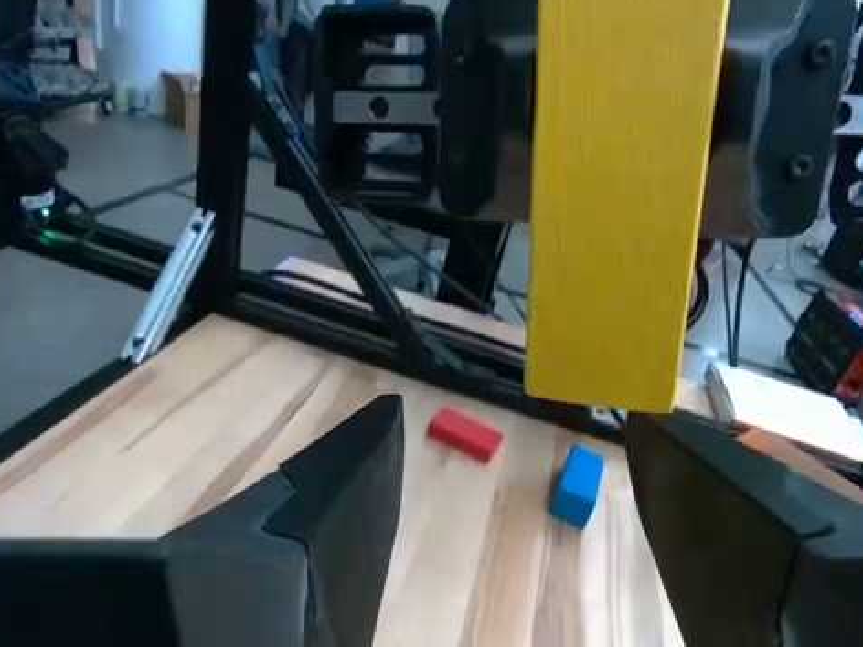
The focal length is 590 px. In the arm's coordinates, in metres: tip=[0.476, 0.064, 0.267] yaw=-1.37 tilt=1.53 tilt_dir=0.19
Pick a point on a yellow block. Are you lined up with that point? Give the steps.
Yellow block: at (629, 41)
Where the gripper would land if lowered vertically: (516, 423)
Offset right in the picture ≈ -0.002 m
Offset up in the picture ≈ 0.001 m
Picture right, in the arm's axes = (cos(yaw), sin(yaw)) = (cos(-1.37), sin(-1.37)) = (0.199, -0.980)
Picture up, in the arm's axes = (-sin(yaw), cos(yaw)) = (0.980, 0.199)
Move = offset right × picture right + offset up × picture up = -0.002 × (0.199, -0.980) + 0.001 × (0.980, 0.199) = (0.001, 0.002) m
Target = tip + move = (0.476, 0.064) + (0.001, 0.002) = (0.477, 0.066) m
Length of the move = √(0.001² + 0.002²) = 0.002 m
Lined up (within 0.02 m)? 0.002 < 0.02, so yes
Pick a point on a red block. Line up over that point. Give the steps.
Red block: at (463, 434)
Where the gripper would land if lowered vertically: (516, 423)
Offset right in the picture ≈ 0.047 m (measured parallel to the ground, though from here the point appears left of the landing spot)
Offset up in the picture ≈ 0.340 m
Picture right, in the arm's axes = (cos(yaw), sin(yaw)) = (cos(-1.37), sin(-1.37)) = (0.199, -0.980)
Picture up, in the arm's axes = (-sin(yaw), cos(yaw)) = (0.980, 0.199)
Move = offset right × picture right + offset up × picture up = 0.047 × (0.199, -0.980) + 0.340 × (0.980, 0.199) = (0.343, 0.022) m
Target = tip + move = (0.476, 0.064) + (0.343, 0.022) = (0.819, 0.086) m
Length of the move = √(0.343² + 0.022²) = 0.344 m
Lined up to begin with (within 0.02 m)? 0.344 ≥ 0.02, so no
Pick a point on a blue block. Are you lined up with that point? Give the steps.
Blue block: at (578, 485)
Where the gripper would land if lowered vertically: (516, 423)
Offset right in the picture ≈ 0.136 m
Offset up in the picture ≈ 0.283 m (measured parallel to the ground, though from here the point appears below the landing spot)
Picture right, in the arm's axes = (cos(yaw), sin(yaw)) = (cos(-1.37), sin(-1.37)) = (0.199, -0.980)
Picture up, in the arm's axes = (-sin(yaw), cos(yaw)) = (0.980, 0.199)
Move = offset right × picture right + offset up × picture up = 0.136 × (0.199, -0.980) + 0.283 × (0.980, 0.199) = (0.304, -0.077) m
Target = tip + move = (0.476, 0.064) + (0.304, -0.077) = (0.780, -0.013) m
Length of the move = √(0.304² + (-0.077)²) = 0.314 m
Lined up (within 0.02 m)? 0.314 ≥ 0.02, so no
